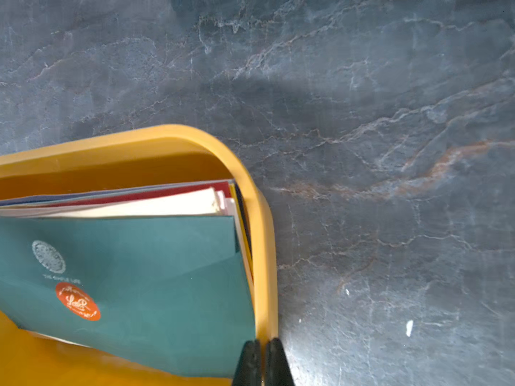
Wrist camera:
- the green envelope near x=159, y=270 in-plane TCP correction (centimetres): left: 5, up: 1
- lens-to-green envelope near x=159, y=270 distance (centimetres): 12
